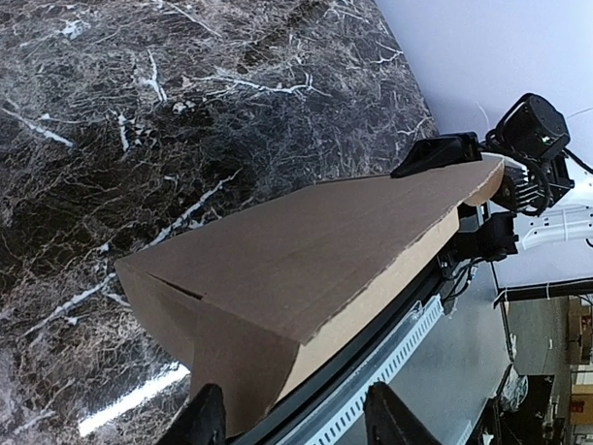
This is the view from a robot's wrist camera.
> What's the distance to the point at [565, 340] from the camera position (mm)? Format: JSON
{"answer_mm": 5012}
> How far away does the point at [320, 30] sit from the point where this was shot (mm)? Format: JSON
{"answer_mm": 519}
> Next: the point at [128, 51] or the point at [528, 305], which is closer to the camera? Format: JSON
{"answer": "point at [128, 51]"}
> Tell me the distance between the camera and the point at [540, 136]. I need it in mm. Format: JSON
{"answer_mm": 283}
